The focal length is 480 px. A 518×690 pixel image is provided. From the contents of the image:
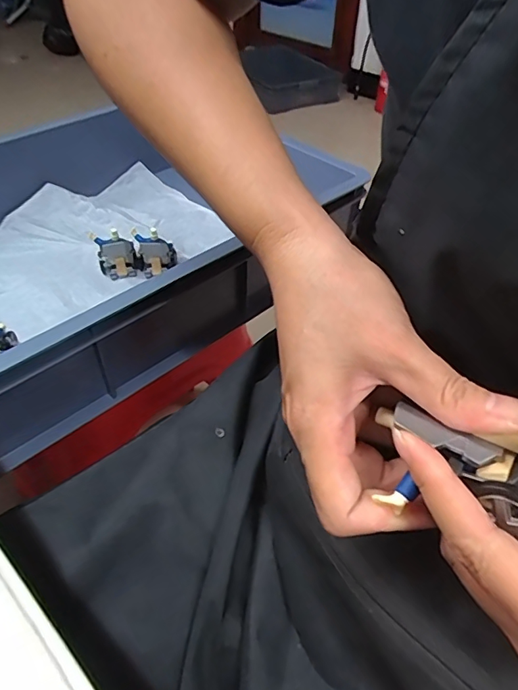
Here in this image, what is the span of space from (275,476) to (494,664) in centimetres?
12.1

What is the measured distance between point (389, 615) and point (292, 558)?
0.202 feet

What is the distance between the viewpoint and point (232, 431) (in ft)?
0.948

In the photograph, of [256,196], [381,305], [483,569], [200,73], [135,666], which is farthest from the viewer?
[135,666]

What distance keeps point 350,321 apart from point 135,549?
0.173 metres

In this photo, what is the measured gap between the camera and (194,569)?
0.259 metres

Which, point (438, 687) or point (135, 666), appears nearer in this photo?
point (438, 687)

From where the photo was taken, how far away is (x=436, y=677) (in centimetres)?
18.7

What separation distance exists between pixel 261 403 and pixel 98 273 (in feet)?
1.375

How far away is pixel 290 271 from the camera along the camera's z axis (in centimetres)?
18.7

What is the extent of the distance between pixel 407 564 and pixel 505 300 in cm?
11.7

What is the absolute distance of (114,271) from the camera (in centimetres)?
62.4

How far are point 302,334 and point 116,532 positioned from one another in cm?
15.8

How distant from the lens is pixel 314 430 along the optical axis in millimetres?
174

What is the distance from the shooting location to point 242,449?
27.9cm

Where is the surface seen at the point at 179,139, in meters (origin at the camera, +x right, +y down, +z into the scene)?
(-0.036, -0.093, 0.221)

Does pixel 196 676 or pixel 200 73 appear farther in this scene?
pixel 196 676

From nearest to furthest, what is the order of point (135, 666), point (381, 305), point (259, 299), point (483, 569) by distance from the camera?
point (483, 569) → point (381, 305) → point (135, 666) → point (259, 299)

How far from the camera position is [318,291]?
17.7 cm

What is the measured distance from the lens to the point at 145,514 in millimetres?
262

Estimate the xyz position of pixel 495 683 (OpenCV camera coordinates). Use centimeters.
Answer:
(8.8, 12.6, 18.0)

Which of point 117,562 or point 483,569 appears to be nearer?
point 483,569

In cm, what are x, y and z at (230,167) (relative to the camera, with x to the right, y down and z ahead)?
(-1.2, -7.4, 20.3)
